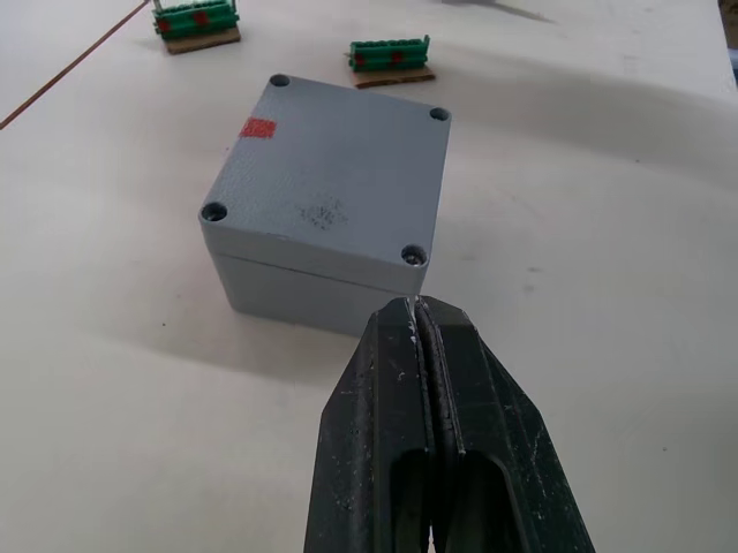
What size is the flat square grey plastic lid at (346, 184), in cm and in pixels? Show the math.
True size ≈ 7.1 cm
Edges: (227, 159), (437, 203)
Apparent size = √((437 - 227)² + (203 - 159)²) = 215 px
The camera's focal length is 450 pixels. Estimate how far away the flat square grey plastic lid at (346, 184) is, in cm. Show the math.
Distance from the camera = focal length · true size / apparent size = 450 · 7.1 / 215 = 14.9 cm
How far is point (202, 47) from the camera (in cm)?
27.1
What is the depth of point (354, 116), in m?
0.169
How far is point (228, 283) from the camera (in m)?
0.162
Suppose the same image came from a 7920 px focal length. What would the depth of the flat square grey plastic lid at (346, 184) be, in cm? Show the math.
Distance from the camera = focal length · true size / apparent size = 7920 · 7.1 / 215 = 261.5 cm
